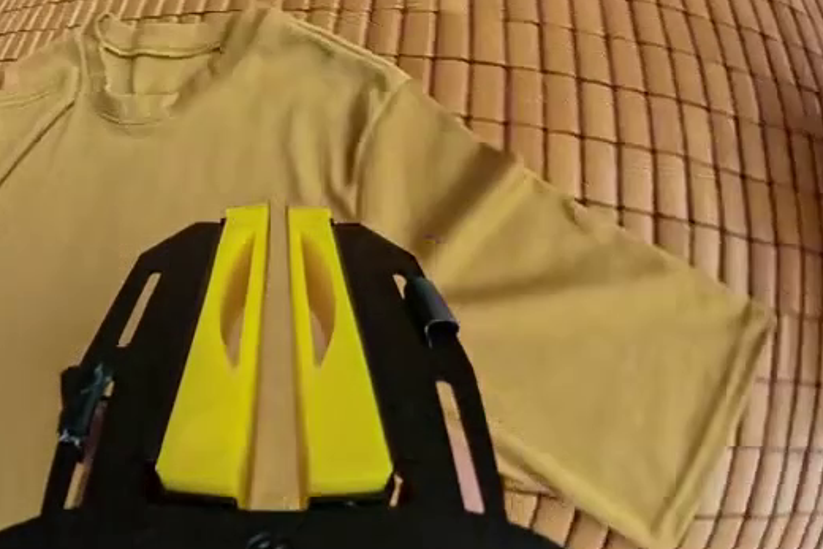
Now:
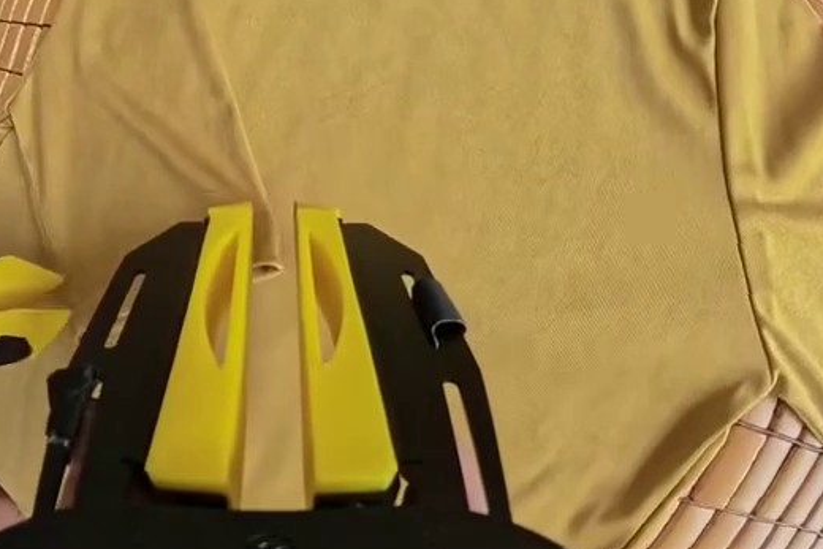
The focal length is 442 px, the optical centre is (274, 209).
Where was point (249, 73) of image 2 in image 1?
[78, 240]
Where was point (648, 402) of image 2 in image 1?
hidden
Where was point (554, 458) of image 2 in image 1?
[265, 488]
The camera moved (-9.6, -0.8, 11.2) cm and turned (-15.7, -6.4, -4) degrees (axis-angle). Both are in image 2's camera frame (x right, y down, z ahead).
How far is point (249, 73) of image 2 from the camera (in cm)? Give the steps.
Match in image 1: (78, 240)
Lens distortion: too large to triangulate
Depth ≈ 20.5 cm
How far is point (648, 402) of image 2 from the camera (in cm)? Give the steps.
Match in image 1: hidden, so can't triangulate
Depth ≈ 12.3 cm
